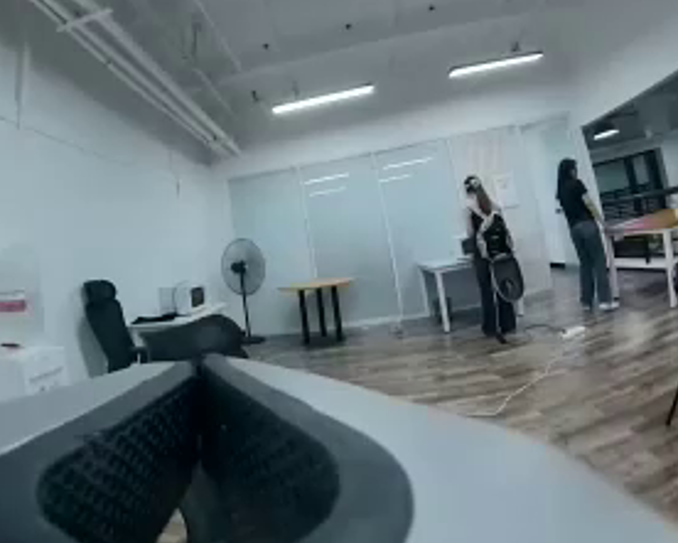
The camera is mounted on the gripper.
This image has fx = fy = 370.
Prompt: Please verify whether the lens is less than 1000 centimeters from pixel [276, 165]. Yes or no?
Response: Yes.

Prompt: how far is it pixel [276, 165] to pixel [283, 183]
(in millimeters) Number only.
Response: 360

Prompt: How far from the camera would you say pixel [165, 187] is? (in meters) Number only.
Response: 4.512

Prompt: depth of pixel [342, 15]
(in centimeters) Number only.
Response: 494.6

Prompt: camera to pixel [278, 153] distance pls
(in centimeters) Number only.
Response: 668.8

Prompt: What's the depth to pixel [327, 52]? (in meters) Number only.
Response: 5.538

